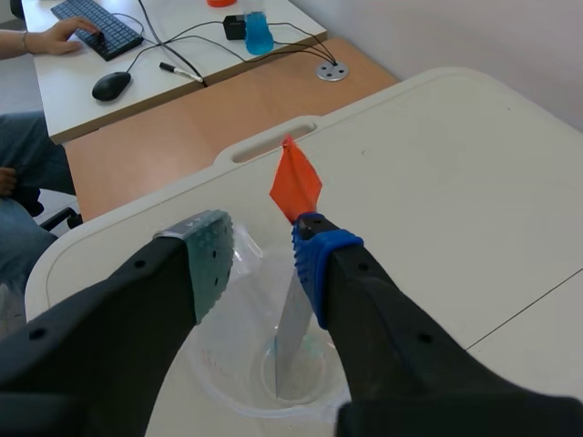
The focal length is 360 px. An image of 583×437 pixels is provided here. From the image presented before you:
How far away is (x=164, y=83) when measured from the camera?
2.694 ft

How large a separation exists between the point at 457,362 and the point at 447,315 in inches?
9.19

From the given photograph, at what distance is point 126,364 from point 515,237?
32.0cm

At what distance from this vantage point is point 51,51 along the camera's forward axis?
92.4 cm

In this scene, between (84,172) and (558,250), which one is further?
(84,172)

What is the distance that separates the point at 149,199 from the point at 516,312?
1.096 ft

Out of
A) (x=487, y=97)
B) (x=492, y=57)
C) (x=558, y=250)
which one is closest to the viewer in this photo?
(x=558, y=250)

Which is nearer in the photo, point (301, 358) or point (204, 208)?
point (301, 358)

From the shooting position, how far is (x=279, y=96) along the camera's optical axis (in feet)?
2.566

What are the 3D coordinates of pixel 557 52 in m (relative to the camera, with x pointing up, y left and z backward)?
(0.224, -0.355, -0.479)

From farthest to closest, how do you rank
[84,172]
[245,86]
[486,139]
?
1. [245,86]
2. [84,172]
3. [486,139]

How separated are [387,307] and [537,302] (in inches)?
10.29

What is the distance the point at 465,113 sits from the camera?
39.4 cm

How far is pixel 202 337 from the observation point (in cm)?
27.3

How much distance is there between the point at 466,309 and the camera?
0.271 m

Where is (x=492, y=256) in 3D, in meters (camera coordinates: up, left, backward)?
(-0.033, -0.163, -0.295)

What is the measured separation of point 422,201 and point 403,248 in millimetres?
56

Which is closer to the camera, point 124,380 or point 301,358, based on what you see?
point 124,380

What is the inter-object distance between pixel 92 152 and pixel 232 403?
26.07 inches

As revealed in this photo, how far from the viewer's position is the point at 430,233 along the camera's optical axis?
12.29 inches

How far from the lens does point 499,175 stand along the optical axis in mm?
342

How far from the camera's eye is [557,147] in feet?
1.167

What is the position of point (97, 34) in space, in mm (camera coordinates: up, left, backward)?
(493, 536, -949)
